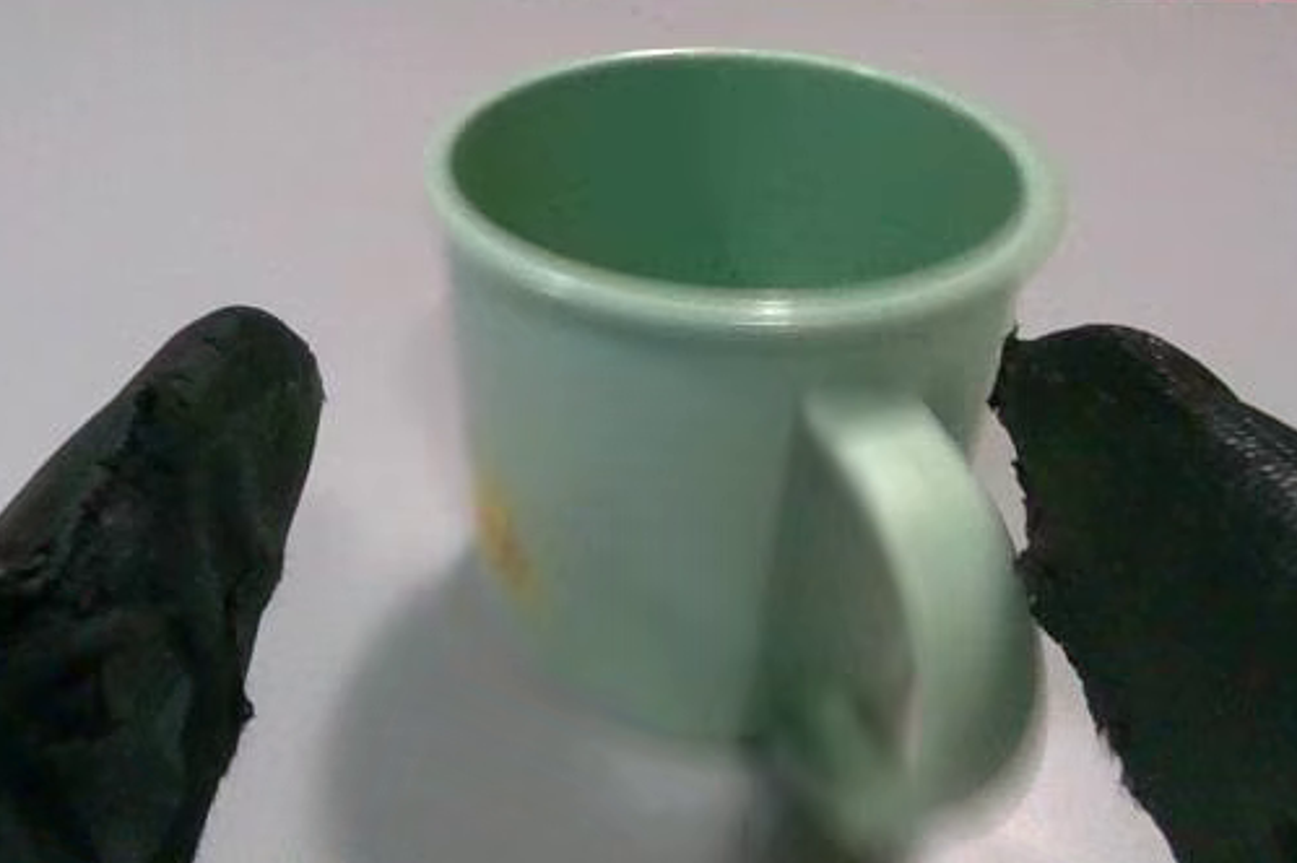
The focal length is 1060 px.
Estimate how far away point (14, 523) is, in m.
0.065
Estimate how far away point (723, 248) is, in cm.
19.8
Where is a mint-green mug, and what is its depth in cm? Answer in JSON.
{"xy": [742, 266], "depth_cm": 19.9}
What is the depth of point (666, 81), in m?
0.185
